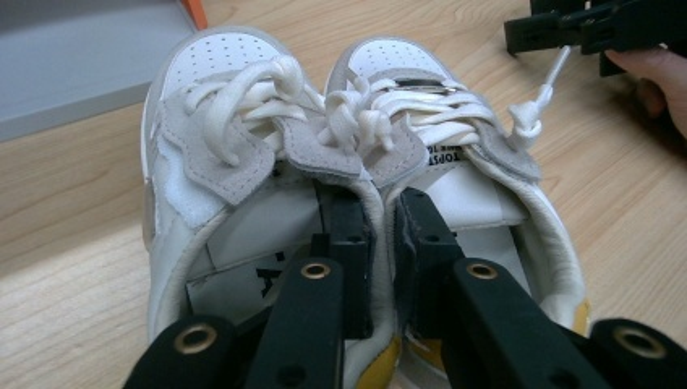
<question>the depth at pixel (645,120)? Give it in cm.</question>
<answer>27.5 centimeters</answer>
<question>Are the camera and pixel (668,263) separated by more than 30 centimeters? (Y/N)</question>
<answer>N</answer>
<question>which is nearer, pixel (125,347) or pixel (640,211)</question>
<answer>pixel (125,347)</answer>
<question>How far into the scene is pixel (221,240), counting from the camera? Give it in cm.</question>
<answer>9.6 centimeters</answer>
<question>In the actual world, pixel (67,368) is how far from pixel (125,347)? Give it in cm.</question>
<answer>2.1 centimeters</answer>
